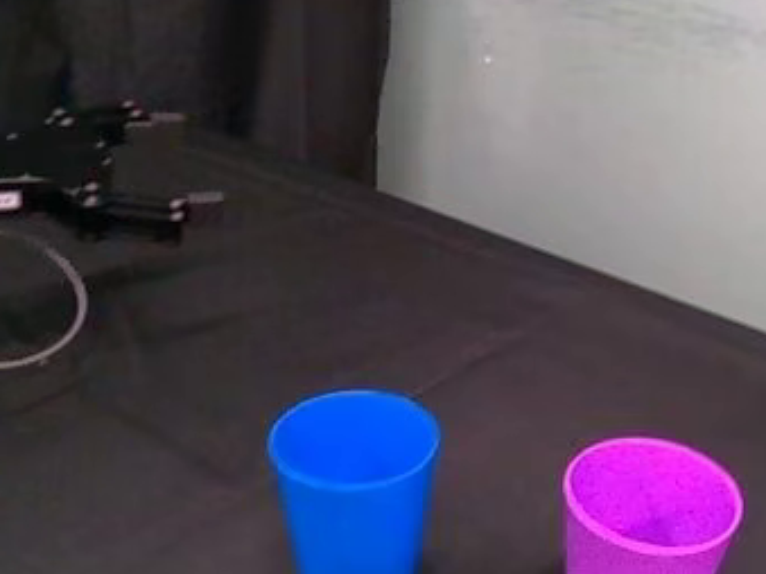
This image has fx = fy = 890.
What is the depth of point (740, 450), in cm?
49.0
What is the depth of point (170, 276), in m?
0.631
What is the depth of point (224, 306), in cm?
59.9
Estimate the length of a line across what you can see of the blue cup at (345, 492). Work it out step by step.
True size ~ 5.6 cm
Edge pixels: (280, 497), (431, 486)
Apparent size = sqrt((431 - 280)**2 + (497 - 486)**2) = 151 px
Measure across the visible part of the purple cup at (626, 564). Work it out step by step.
True size ~ 5.3 cm
Edge pixels: (568, 564), (717, 564)
Apparent size = 717 - 568 = 149 px
